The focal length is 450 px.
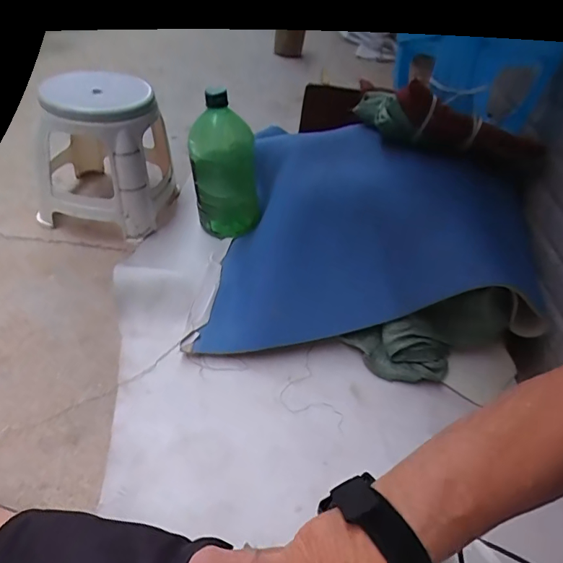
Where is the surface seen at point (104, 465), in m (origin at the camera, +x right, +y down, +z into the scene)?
(-0.275, 0.286, 0.690)

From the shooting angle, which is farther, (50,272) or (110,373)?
(50,272)

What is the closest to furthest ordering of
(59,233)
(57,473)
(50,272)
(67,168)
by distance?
(57,473) → (50,272) → (59,233) → (67,168)

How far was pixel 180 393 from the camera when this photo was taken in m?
0.787

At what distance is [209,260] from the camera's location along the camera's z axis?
109.0 centimetres

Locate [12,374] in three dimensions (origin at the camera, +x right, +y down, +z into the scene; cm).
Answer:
(-49.3, 17.1, 81.7)

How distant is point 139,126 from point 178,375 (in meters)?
0.569

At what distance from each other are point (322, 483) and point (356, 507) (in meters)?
0.511

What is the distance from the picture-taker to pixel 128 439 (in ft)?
2.354

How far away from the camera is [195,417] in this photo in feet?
2.470

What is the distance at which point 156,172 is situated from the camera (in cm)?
140.0

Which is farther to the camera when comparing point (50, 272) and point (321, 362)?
point (50, 272)

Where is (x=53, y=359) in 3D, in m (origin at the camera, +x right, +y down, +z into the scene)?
(-0.439, 0.149, 0.855)

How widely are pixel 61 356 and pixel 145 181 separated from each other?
1.493 feet

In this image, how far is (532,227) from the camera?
0.907 m

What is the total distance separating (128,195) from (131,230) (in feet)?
0.306

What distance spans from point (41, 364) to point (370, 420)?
0.625m

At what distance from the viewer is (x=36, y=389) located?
31.15 inches

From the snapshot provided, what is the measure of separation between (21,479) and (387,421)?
610 mm

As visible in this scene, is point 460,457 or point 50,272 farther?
point 50,272

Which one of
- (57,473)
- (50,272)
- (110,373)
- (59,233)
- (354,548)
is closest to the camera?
(354,548)

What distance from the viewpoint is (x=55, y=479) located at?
0.678m

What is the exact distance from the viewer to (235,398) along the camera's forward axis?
0.804 metres
